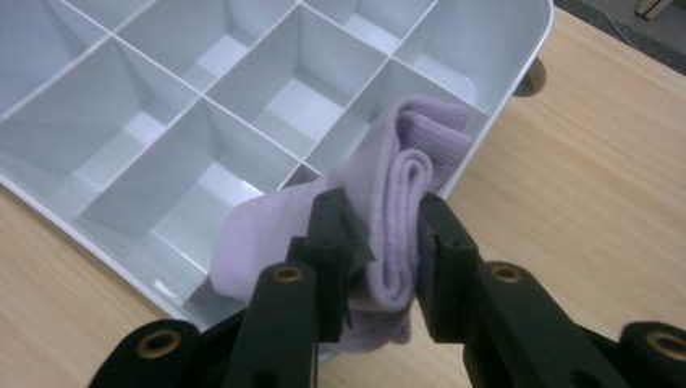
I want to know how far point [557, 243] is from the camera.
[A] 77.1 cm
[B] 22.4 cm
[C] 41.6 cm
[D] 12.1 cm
B
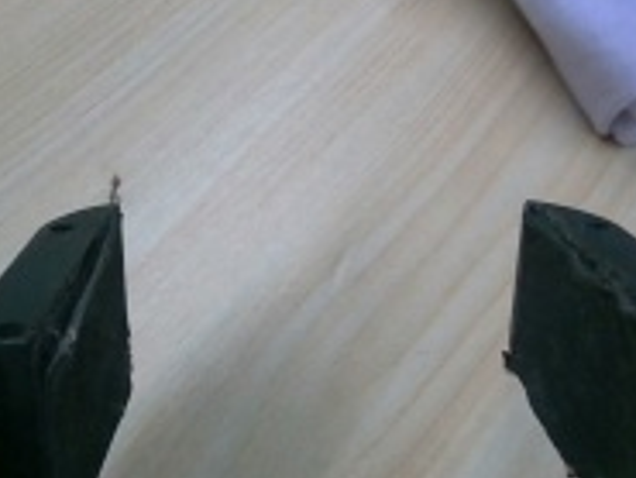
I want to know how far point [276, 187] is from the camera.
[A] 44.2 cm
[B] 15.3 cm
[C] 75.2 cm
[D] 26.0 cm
B
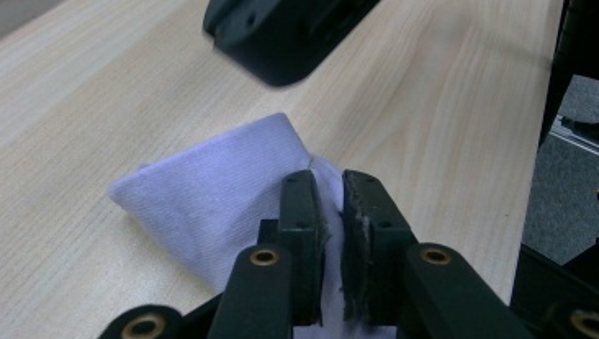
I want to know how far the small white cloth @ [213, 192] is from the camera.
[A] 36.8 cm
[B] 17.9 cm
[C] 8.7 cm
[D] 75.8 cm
C
